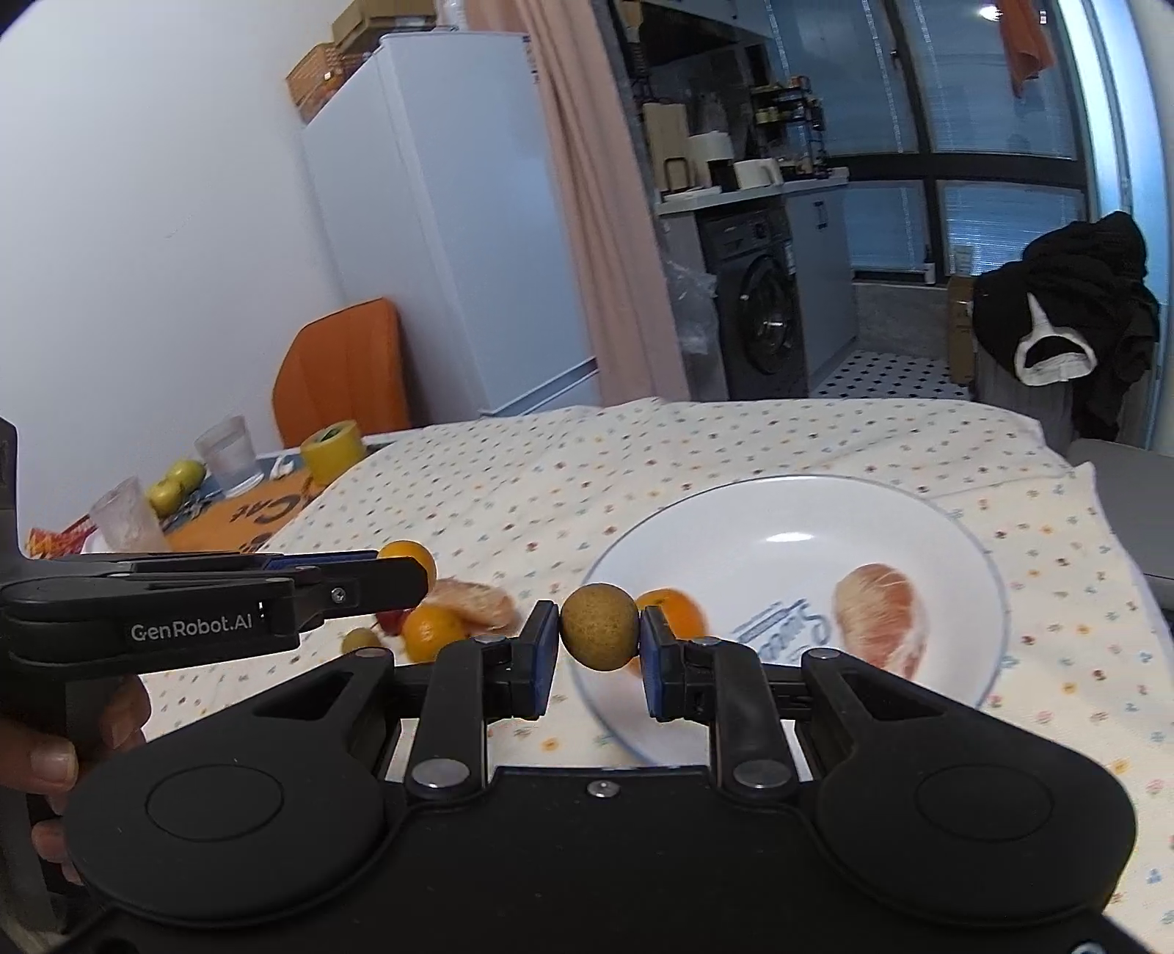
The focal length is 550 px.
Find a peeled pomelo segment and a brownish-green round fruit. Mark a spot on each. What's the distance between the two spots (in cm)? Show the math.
Peeled pomelo segment: pixel (878, 613), depth ≈ 22.8 cm
Brownish-green round fruit: pixel (599, 626), depth ≈ 13.3 cm
Offset in the image plane ≈ 13.2 cm
Depth offset = 22.8 - 13.3 = 9.5 cm
Total distance = √(offset in the image plane² + depth offset²) = √(13.2² + 9.5²) = 16.3 cm
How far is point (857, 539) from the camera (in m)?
0.283
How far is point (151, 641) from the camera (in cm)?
8.8
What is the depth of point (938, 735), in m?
0.057
